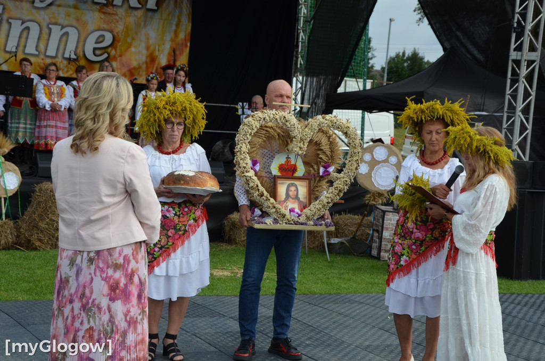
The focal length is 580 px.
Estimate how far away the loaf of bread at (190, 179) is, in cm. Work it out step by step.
Edge pixels: (163, 179), (218, 183)
True size ≈ 35.3 cm
Size in pixels = sqrt((218 - 163)^2 + (183 - 179)^2) = 55 px
Distance from the camera = focal length * true size / size in pixels = 580 * 35.3 / 55 = 372.3 cm
